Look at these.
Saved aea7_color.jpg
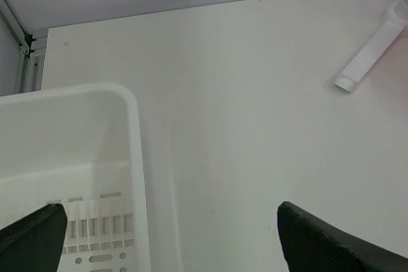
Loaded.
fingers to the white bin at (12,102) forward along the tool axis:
23.2 centimeters
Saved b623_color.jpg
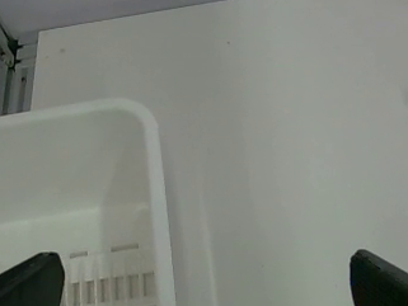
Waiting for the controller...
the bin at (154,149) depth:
38.7 centimeters
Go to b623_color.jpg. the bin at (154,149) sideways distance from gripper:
left: 3.7 centimeters
